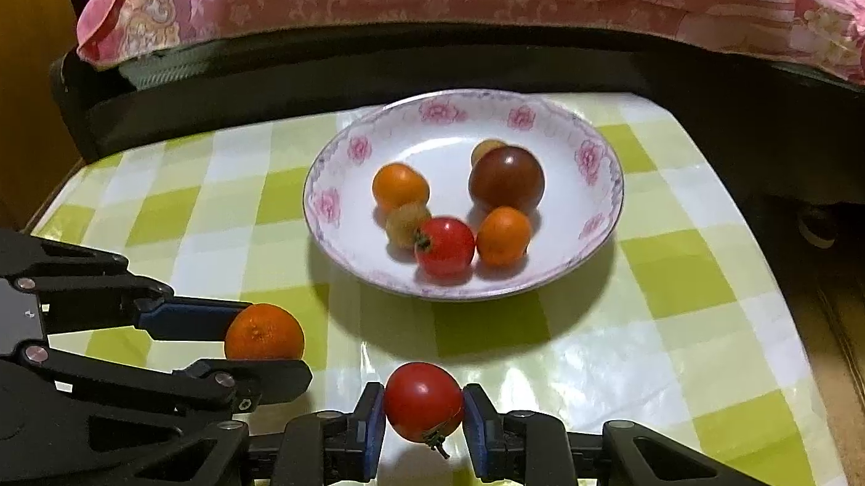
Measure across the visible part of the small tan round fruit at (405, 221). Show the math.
Physical size ≈ 2.6 cm
Edge pixels: (393, 244), (417, 202)
Size in pixels = √((417 − 393)² + (244 − 202)²) = 48 px
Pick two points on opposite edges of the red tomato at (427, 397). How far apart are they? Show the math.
Physical size ≈ 2.4 cm
Edge pixels: (408, 440), (441, 368)
Size in pixels = √((441 − 408)² + (440 − 368)²) = 79 px
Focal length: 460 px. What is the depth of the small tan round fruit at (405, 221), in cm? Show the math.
Depth = focal length × physical size / size in pixels = 460 × 2.6 / 48 = 24.9 cm
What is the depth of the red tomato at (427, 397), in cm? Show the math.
Depth = focal length × physical size / size in pixels = 460 × 2.4 / 79 = 14.0 cm
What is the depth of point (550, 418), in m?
0.097
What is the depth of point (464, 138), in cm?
30.6
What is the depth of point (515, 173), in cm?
23.3
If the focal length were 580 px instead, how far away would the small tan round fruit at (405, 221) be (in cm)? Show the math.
Depth = focal length × physical size / size in pixels = 580 × 2.6 / 48 = 31.4 cm
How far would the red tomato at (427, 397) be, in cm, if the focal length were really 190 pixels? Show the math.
Depth = focal length × physical size / size in pixels = 190 × 2.4 / 79 = 5.8 cm
